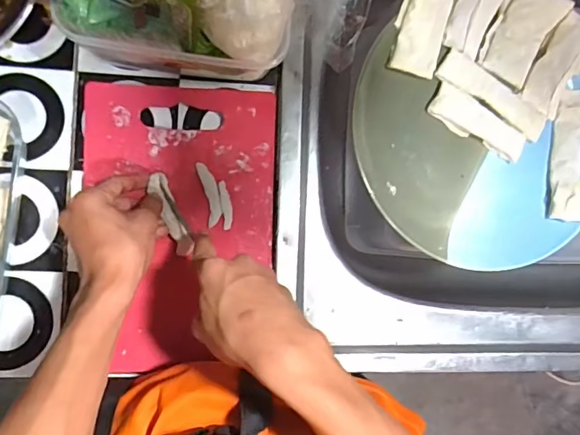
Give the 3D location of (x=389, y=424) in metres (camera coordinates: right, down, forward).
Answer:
(0.064, 0.134, 0.304)

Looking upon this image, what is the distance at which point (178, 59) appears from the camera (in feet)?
1.363

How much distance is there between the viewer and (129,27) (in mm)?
453

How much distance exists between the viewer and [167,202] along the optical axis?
0.459 m

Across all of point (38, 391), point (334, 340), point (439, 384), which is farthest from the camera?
point (439, 384)

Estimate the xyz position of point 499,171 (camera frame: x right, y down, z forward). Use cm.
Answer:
(20.8, -4.6, 46.7)

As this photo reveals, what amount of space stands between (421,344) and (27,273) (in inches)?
15.80

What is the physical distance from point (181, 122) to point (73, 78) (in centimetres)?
11.5

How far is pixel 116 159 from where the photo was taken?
464 millimetres

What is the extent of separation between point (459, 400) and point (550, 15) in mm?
1118

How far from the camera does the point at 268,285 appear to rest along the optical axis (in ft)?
1.139

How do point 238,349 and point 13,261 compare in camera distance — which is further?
point 13,261

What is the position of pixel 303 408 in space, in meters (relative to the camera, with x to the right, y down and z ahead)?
(0.009, 0.120, 0.295)

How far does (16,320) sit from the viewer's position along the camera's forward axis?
0.443 m

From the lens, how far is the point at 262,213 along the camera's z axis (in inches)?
18.67

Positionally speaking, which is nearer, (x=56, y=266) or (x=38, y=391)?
(x=38, y=391)

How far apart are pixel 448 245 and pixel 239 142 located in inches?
8.99

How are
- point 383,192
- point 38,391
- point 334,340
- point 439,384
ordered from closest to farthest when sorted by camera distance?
point 38,391, point 383,192, point 334,340, point 439,384

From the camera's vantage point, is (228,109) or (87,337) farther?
(228,109)

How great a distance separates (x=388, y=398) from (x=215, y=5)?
37.2 cm

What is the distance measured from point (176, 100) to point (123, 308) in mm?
223

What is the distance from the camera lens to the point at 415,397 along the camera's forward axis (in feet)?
4.377

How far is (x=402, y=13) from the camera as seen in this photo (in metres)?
0.428
